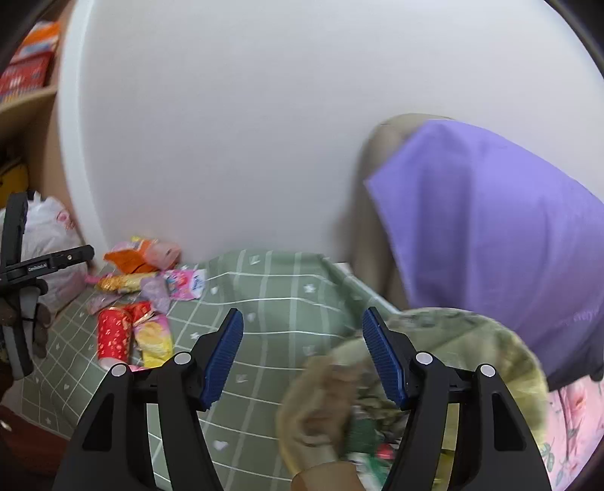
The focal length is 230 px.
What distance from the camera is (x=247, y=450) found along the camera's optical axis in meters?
0.184

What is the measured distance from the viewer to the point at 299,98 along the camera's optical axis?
0.269 meters

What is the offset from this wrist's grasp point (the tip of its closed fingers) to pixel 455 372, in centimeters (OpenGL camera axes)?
(5.4, -0.7, 6.6)

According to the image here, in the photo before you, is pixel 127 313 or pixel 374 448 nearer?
pixel 374 448

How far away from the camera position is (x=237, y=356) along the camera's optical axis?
0.294 m

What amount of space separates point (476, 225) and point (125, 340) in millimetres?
483

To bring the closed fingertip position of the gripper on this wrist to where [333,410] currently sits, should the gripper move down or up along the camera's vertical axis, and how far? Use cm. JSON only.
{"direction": "down", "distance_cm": 8.2}

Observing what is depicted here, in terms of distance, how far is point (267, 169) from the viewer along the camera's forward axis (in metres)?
0.333

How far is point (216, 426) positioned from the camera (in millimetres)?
206

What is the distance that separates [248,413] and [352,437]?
0.145 m

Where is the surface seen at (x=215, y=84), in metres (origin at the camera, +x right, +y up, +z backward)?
(-0.127, 0.248, -0.260)

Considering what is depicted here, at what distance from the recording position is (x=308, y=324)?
0.298m

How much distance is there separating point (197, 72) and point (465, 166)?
0.386 m

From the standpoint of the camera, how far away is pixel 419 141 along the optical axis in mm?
227

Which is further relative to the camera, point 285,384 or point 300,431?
point 285,384

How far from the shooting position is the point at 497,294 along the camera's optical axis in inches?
8.50

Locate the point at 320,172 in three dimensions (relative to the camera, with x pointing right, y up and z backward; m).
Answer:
(0.027, 0.119, -0.327)

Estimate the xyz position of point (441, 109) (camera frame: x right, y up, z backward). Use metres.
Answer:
(0.201, 0.207, -0.245)

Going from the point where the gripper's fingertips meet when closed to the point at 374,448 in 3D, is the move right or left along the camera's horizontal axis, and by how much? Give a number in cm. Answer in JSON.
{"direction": "right", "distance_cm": 5.4}

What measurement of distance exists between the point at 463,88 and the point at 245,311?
1.551ft

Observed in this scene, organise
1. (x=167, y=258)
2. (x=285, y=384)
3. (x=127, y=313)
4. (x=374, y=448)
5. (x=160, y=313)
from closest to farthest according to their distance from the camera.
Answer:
(x=374, y=448), (x=285, y=384), (x=127, y=313), (x=160, y=313), (x=167, y=258)

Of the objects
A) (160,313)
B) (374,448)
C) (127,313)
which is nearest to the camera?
(374,448)

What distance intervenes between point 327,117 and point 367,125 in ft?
0.185

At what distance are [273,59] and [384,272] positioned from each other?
344 millimetres

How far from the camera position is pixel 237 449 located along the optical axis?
0.603 feet

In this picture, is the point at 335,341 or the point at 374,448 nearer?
the point at 374,448

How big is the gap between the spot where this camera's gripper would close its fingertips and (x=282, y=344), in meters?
0.179
